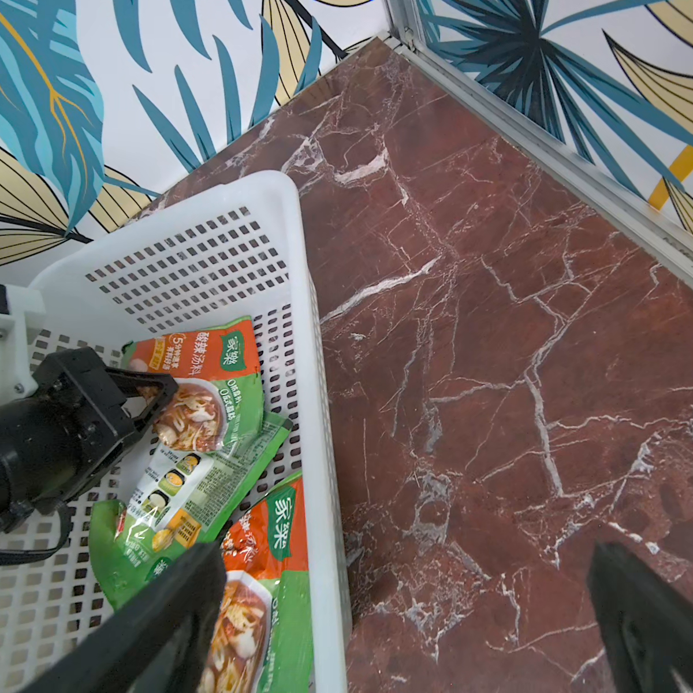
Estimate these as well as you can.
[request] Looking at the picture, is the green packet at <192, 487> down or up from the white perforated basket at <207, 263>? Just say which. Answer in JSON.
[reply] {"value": "down"}
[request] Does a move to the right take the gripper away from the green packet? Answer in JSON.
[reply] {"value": true}
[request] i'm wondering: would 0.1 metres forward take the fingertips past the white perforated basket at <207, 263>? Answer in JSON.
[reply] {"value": false}
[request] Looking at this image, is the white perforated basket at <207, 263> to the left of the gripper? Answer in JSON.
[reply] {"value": true}
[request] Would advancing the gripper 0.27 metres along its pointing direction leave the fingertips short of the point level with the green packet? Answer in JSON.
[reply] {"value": false}
